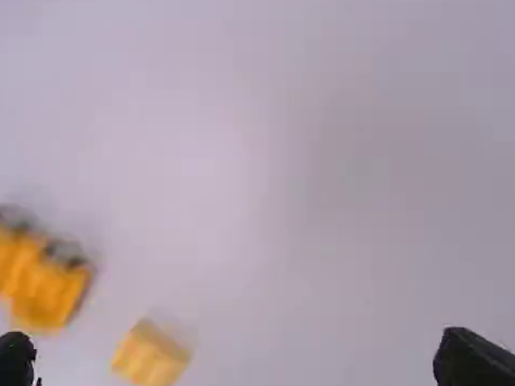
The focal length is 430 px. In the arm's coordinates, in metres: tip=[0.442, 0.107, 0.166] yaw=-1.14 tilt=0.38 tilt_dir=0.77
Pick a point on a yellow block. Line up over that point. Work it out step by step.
Yellow block: at (150, 360)
Spot straight below the gripper: (277, 220)
Error right in the picture ≈ -0.095 m
Error up in the picture ≈ -0.107 m
Picture right, in the arm's axes = (cos(yaw), sin(yaw)) = (cos(-1.14), sin(-1.14)) = (0.418, -0.909)
Picture up, in the arm's axes = (-sin(yaw), cos(yaw)) = (0.909, 0.418)
Move = error right × picture right + error up × picture up = -0.095 × (0.418, -0.909) + (-0.107) × (0.909, 0.418) = (-0.137, 0.042) m
Target = tip + move = (0.442, 0.107) + (-0.137, 0.042) = (0.305, 0.149) m
Distance to move = √((-0.137)² + 0.042²) = 0.143 m
Lined up already (within 0.02 m)? 0.143 ≥ 0.02, so no
